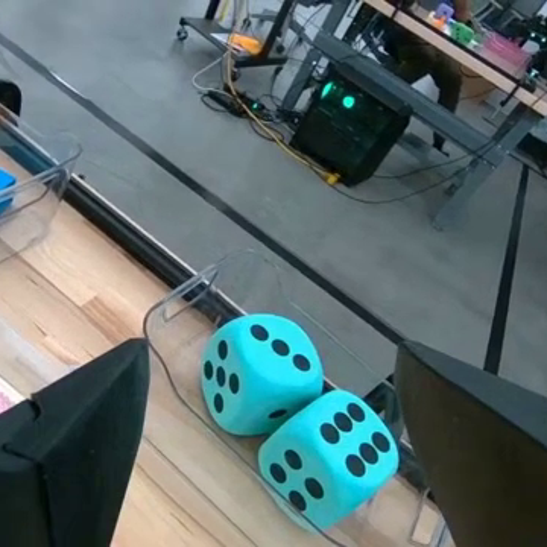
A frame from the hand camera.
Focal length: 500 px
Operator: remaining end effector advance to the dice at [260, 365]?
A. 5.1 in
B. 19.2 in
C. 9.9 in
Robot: C
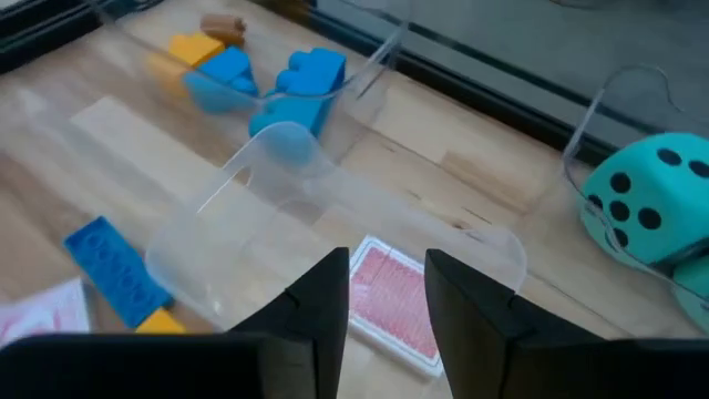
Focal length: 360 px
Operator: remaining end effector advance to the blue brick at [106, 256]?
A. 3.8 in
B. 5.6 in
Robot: B
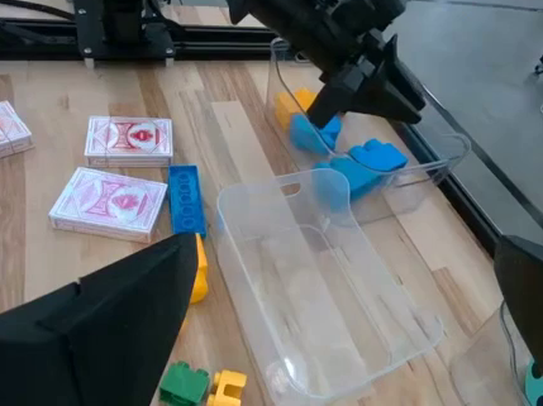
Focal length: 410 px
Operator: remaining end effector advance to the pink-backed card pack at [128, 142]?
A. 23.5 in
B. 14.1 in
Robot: B
